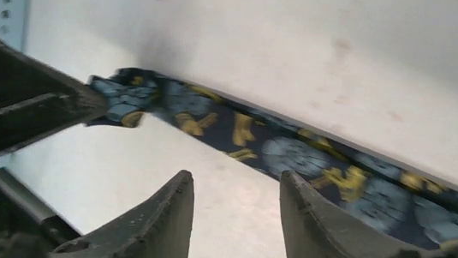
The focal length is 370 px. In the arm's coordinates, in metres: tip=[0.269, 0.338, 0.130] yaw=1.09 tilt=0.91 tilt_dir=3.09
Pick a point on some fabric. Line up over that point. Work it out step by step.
Fabric: pixel (408, 207)
Where the gripper would land: (314, 148)
Error right in the image ≈ 0.058 m
Error up in the image ≈ -0.033 m
Image right, in the arm's axes = (cos(yaw), sin(yaw)) = (cos(1.09), sin(1.09)) = (0.462, 0.887)
Image up, in the arm's axes = (-sin(yaw), cos(yaw)) = (-0.887, 0.462)
Move = error right · image right + error up · image up = 0.058 · (0.462, 0.887) + (-0.033) · (-0.887, 0.462) = (0.056, 0.036) m
Goal = tip + move = (0.269, 0.338) + (0.056, 0.036) = (0.325, 0.374) m
Distance to move = √(0.056² + 0.036²) = 0.067 m
Already lined up (within 0.02 m)? 0.067 ≥ 0.02, so no
